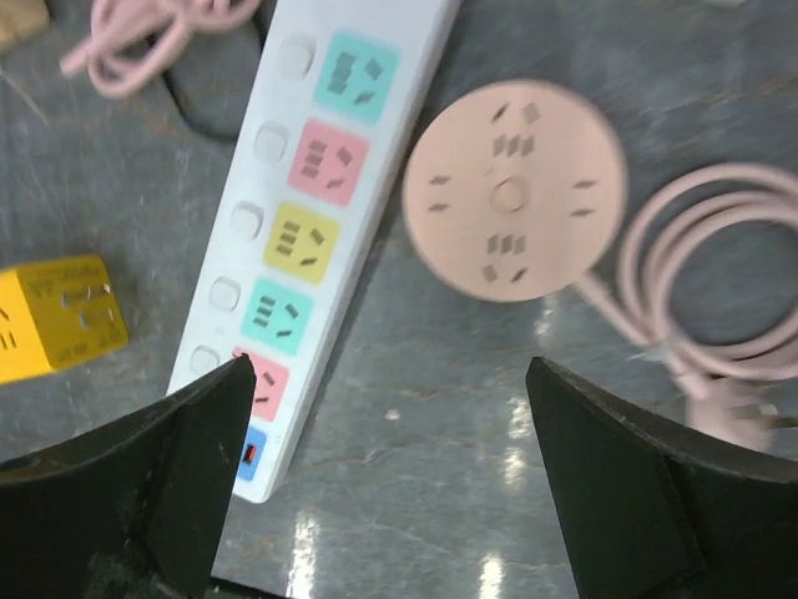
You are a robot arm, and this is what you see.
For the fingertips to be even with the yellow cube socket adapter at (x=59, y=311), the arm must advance 9.0cm.
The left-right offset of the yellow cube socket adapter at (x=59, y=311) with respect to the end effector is 18.5cm to the left.
